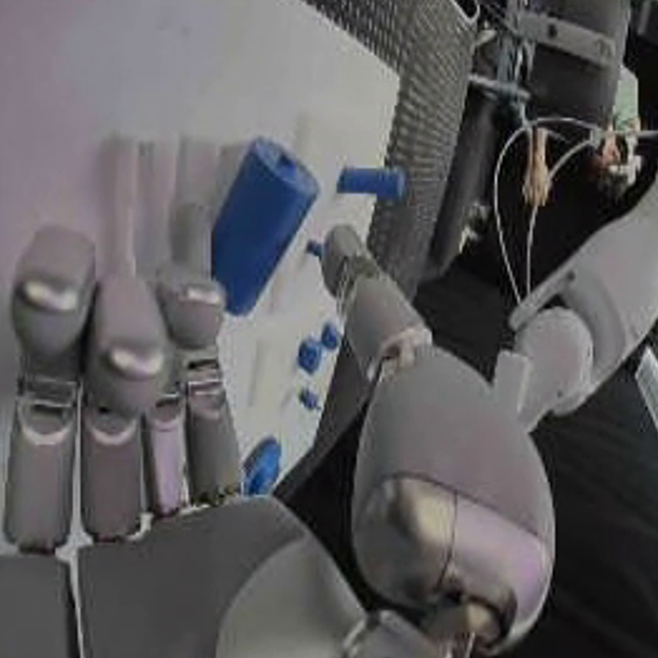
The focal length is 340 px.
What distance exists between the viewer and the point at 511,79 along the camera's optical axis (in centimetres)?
101.9

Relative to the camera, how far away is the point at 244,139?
0.152 metres

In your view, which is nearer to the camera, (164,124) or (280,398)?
(164,124)

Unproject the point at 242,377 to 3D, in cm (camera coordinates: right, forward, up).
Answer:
(-6.1, 23.3, -2.8)

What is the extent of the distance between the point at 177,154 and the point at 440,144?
521mm

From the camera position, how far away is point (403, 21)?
0.883ft

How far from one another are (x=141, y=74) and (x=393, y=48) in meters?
0.252

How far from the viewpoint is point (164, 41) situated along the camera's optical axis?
0.317 feet

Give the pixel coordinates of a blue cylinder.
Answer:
[264,222]

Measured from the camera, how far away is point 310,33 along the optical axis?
165 mm

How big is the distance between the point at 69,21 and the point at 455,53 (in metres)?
0.556

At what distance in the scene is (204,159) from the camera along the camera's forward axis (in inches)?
5.31

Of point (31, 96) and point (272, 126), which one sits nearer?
point (31, 96)

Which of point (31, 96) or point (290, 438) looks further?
point (290, 438)

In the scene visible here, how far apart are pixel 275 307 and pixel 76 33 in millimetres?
180

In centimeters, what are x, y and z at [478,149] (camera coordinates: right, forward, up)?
(68.1, 136.2, 60.6)

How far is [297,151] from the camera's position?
19.2 cm

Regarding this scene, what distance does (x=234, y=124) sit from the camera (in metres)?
0.143
